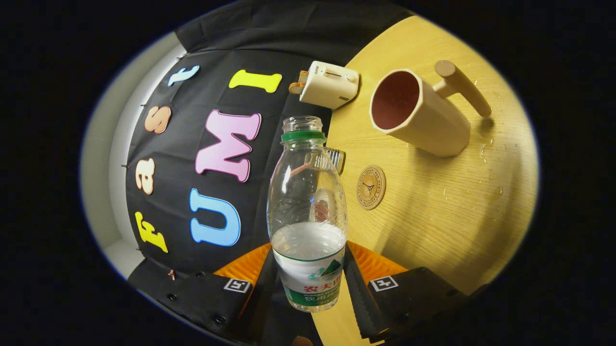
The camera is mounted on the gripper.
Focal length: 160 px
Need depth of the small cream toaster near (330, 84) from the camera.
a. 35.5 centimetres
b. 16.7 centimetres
a

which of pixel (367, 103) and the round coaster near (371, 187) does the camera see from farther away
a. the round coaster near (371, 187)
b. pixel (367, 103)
b

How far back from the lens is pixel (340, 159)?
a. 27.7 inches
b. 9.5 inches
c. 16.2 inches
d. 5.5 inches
c

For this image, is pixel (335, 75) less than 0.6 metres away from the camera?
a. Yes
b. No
a

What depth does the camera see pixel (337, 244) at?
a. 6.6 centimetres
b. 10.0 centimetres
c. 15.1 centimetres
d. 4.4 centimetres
b

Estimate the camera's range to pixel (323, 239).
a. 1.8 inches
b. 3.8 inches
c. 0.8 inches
b

